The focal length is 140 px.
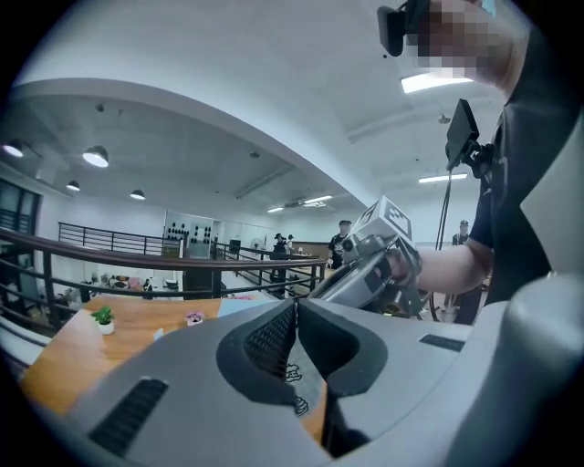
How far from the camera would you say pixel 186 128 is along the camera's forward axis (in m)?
2.10

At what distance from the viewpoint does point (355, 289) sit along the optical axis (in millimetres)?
118

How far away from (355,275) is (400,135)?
347.4 centimetres

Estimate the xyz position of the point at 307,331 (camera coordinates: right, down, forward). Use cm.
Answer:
(1.2, 7.6, 9.1)

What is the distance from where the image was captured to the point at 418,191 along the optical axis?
3393 millimetres

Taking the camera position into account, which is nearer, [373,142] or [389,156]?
[373,142]

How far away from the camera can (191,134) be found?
2.32 metres

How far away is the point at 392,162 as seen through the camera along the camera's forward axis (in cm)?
284.1

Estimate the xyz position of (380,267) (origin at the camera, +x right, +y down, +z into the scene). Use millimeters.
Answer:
(100, 41, 137)

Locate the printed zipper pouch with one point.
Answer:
[306, 384]

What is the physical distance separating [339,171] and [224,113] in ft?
5.70

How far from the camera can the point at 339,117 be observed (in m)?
2.03

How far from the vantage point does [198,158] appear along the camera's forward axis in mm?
3261

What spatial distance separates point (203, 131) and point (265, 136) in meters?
2.47

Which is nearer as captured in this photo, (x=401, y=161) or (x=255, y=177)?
(x=401, y=161)

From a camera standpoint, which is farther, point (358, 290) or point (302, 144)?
point (302, 144)

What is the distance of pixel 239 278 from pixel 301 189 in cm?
377.4

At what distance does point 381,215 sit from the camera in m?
0.15
